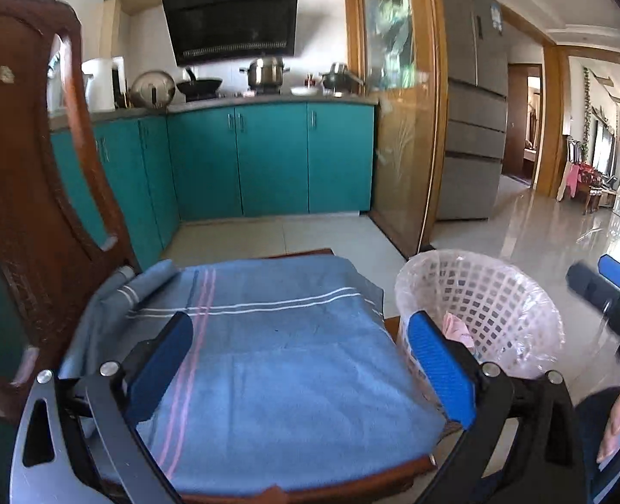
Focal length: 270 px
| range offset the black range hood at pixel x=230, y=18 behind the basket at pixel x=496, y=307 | 0.78 m |
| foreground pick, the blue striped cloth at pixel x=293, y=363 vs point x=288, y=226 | the blue striped cloth at pixel x=293, y=363 |
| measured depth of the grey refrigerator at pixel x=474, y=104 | 1.30 m |
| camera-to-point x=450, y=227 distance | 1.61 m |
